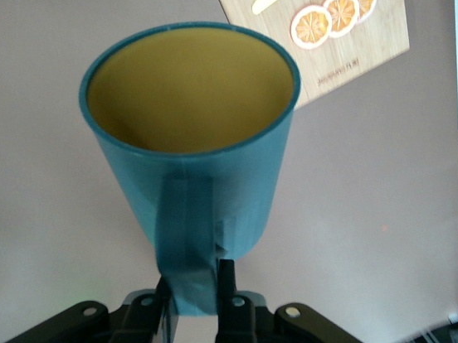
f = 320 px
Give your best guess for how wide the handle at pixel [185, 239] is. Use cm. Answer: Approx. 1.8 centimeters
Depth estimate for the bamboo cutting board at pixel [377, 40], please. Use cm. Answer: Approx. 48.6 centimeters
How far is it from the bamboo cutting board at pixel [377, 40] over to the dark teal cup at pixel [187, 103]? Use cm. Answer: Approx. 44.0 centimeters
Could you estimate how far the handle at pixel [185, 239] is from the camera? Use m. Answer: Approx. 0.095 meters
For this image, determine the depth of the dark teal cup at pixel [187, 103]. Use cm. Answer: Approx. 16.8 centimeters
